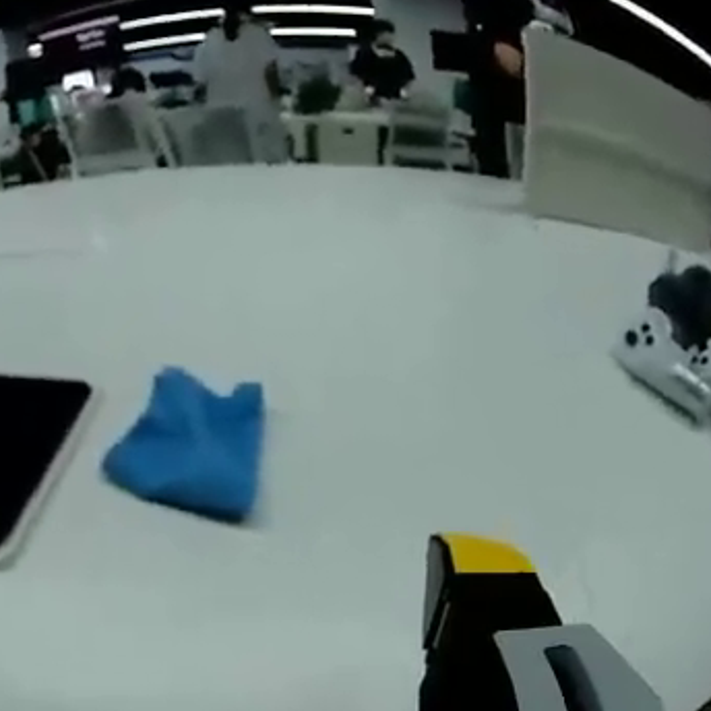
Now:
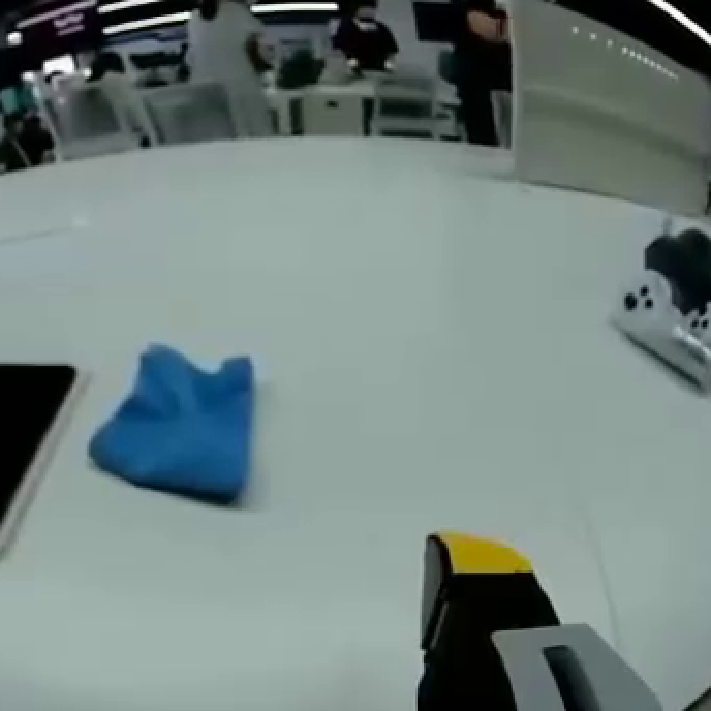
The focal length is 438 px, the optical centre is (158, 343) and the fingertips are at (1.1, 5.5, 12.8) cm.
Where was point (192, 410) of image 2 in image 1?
[204, 432]
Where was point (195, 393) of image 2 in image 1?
[207, 416]
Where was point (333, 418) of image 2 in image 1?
[339, 444]
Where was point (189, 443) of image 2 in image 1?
[199, 463]
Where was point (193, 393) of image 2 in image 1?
[205, 416]
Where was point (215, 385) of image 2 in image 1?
[227, 409]
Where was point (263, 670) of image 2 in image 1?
[265, 682]
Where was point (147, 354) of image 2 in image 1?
[161, 376]
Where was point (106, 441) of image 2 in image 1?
[119, 457]
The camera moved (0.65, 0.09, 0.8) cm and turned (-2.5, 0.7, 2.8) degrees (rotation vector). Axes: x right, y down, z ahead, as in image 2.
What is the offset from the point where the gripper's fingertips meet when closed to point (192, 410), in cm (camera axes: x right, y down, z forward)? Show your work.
Match in image 1: (204, 432)
Lens distortion: small
Without the rotation = (204, 432) rotated by (2.5, -0.7, -2.8) degrees = (202, 410)
Parallax in x = 202 - 192 = 10 px
Pixels from centre = 202 - 158 = 44 px
Depth = (focal length · move right - pixels from centre · move ahead) / parallax = (438 · 0.65 - 44 · 0.8) / 10 = (284.7 - 35.2) / 10 = 249.5 / 10 = 24.9 cm
Right of the camera = (x - centre x) · depth / focal length = (192 - 158) · 24.9 / 438 = 1.9 cm
Down from the camera = (y - centre y) · depth / focal length = (410 - 343) · 24.9 / 438 = 3.8 cm
Offset = (right, down, depth) - fingertips = (1.9, 3.8, 24.9) - (1.1, 5.5, 12.8) = (0.8, -1.7, 12.1) cm
Would the fingertips close on that exact spot? no
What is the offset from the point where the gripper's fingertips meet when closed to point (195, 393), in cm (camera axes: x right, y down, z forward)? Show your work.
Match in image 1: (207, 416)
Lens distortion: small
Without the rotation = (207, 416) rotated by (2.5, -0.7, -2.8) degrees = (204, 394)
Parallax in x = 204 - 195 = 9 px, too small to triangulate
Depth ≈ 25.7 cm
Right of the camera = (x - centre x) · depth / focal length = (195 - 158) · 25.7 / 438 = 2.2 cm
Down from the camera = (y - centre y) · depth / focal length = (393 - 343) · 25.7 / 438 = 2.9 cm
Offset = (right, down, depth) - fingertips = (2.2, 2.9, 25.7) - (1.1, 5.5, 12.8) = (1.1, -2.6, 12.9) cm
Would the fingertips close on that exact spot? no
